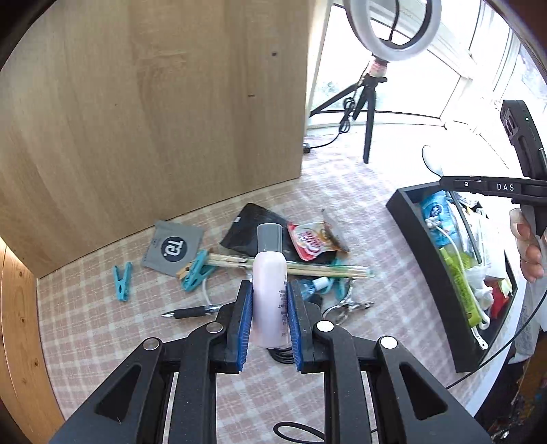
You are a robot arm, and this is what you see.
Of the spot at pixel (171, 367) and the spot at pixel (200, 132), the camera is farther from the spot at pixel (200, 132).
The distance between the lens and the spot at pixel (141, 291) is 9 inches.
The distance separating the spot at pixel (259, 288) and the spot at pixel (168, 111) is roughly 8 inches.
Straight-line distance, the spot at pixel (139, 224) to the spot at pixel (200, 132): 6 inches.
